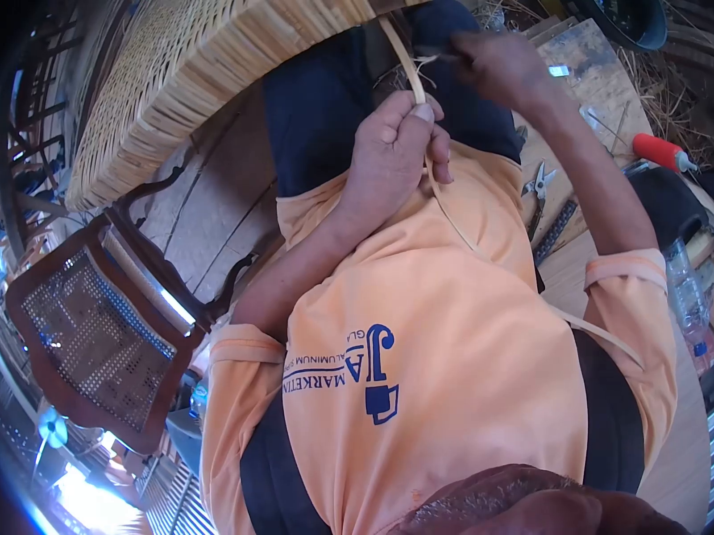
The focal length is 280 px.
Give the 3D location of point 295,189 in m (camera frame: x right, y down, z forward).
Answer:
(-0.081, -0.101, 0.343)

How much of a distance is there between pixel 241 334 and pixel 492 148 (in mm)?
369

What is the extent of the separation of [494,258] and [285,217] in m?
0.288

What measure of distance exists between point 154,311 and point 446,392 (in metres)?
0.943

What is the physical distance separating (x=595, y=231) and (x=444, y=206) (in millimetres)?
185

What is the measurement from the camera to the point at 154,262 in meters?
0.661

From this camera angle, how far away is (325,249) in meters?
0.241

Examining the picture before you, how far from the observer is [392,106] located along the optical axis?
0.185 meters

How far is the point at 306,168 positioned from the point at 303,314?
0.201 metres

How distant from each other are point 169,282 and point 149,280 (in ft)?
0.228

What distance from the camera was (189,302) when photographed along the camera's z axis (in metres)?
0.724

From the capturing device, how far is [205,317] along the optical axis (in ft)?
2.444

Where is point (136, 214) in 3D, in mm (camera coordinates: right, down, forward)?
(-1263, -290, 1156)

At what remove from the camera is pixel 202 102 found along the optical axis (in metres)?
0.213

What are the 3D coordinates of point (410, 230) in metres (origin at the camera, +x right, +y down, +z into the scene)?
(0.043, -0.030, 0.219)

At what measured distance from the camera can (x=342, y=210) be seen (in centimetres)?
22.4

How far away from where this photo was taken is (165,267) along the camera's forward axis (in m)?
0.682

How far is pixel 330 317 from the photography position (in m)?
0.204
